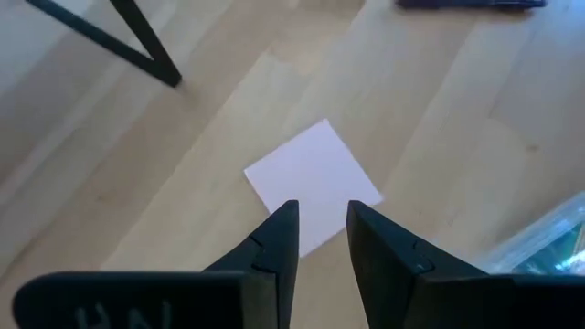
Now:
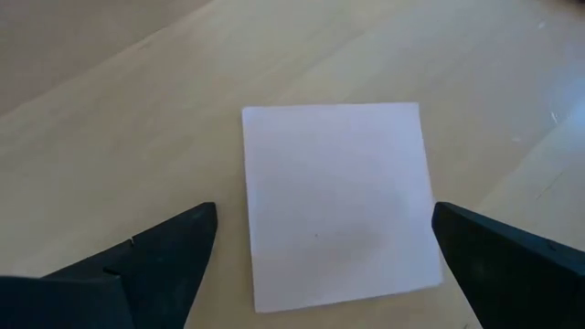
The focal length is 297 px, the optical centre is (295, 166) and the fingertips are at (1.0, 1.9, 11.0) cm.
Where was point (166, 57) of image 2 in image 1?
[217, 136]
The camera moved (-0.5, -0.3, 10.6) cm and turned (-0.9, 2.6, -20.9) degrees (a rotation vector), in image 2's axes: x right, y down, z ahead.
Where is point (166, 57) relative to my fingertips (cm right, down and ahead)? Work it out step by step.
Same point in image 1: (217, 136)
Lens distortion: small
With the camera's turn undone = (217, 136) rotated by (0.9, -2.6, 20.9) degrees = (220, 102)
Disparity in x = 220 - 166 = 54 px
Pixels from centre = 220 - 295 = -75 px
Depth = (focal length * move right - pixels from centre * move ahead) / disparity = (297 * (-0.5) - (-75) * 10.6) / 54 = (-148.5 - (-795)) / 54 = 646.5 / 54 = 12.0 cm
Right of the camera = (x - centre x) * depth / focal length = (166 - 295) * 12.0 / 297 = -5.2 cm
Down from the camera = (y - centre y) * depth / focal length = (57 - 166) * 12.0 / 297 = -4.4 cm
From the fingertips = (right, down, depth) - fingertips = (-5.2, -4.4, 12.0) - (1.0, 1.9, 11.0) = (-6.2, -6.3, 1.0) cm
If I closed now, would that point be between the fingertips? no
